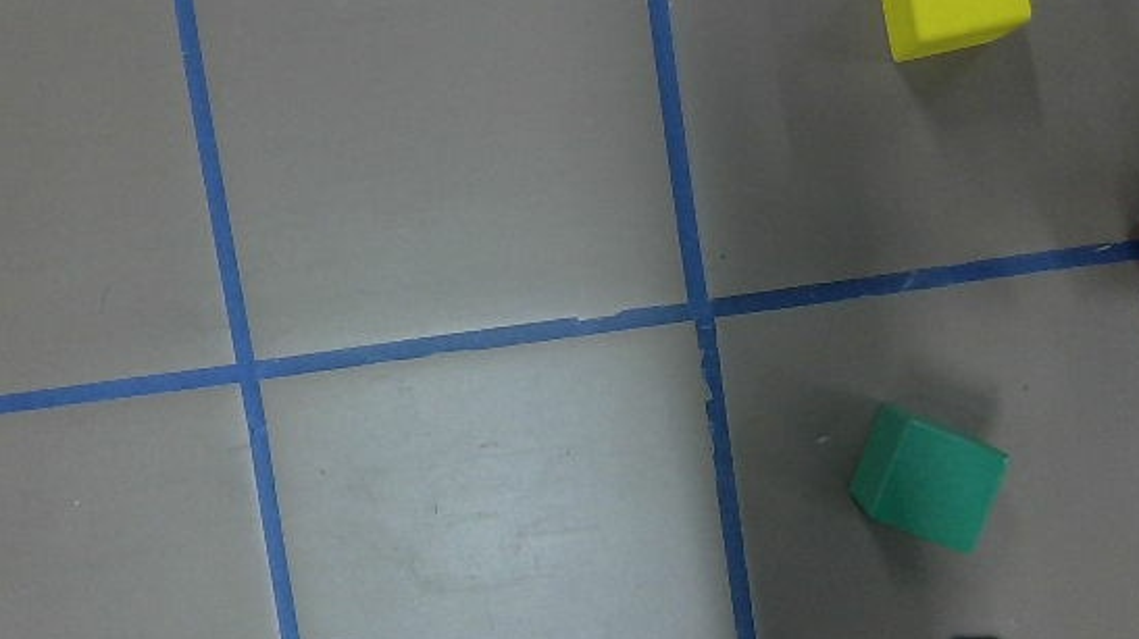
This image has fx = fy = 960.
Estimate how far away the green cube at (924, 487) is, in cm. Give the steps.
Actual span ≈ 5.2 cm
Edge pixels: (907, 532), (947, 429)
Apparent span = √((947 − 907)² + (532 − 429)²) = 110 px
Distance from the camera = focal length × actual span / apparent span = 960 × 5.2 / 110 = 45.4 cm
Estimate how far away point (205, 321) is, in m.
0.506
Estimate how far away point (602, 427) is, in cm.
49.6
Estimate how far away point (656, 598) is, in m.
0.501
